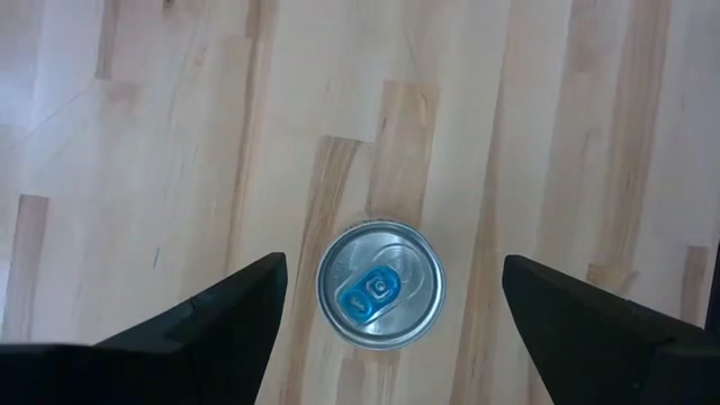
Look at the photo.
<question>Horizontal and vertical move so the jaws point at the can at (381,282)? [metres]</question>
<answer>The sideways and vertical offset from the gripper's axis to the can at (381,282) is 0.003 m to the left and 0.022 m down.</answer>
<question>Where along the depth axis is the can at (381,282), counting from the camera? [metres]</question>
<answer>The z-distance from the camera to the can at (381,282) is 0.144 m.</answer>
